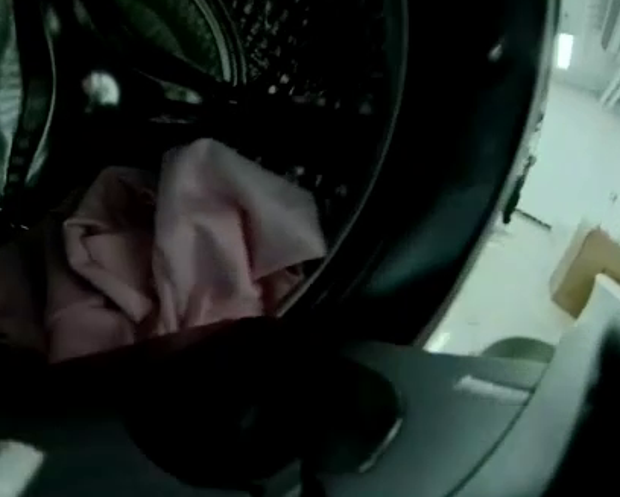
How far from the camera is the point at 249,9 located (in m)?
0.242

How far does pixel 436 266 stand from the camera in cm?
15.2

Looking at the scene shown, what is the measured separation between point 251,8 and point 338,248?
1.290 ft

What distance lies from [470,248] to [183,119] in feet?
1.455

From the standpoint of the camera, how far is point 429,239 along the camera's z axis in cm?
15.1

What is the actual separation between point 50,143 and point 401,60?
0.457 m

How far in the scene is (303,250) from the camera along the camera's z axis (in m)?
0.144

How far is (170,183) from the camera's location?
11.6 cm

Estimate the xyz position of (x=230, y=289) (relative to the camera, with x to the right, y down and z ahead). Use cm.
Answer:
(-4.9, 2.7, 13.9)

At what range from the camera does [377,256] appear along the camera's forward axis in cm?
16.8

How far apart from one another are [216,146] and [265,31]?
30.6 cm

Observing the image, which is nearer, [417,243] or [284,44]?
[417,243]

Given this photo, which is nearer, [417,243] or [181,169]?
[181,169]

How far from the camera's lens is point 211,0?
0.233 metres

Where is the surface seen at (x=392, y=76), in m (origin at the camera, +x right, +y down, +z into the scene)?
(0.064, -0.116, 0.135)

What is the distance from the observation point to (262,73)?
32.1cm

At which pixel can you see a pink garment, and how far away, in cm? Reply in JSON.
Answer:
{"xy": [186, 256], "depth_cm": 12.7}

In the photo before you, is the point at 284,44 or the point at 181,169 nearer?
the point at 181,169
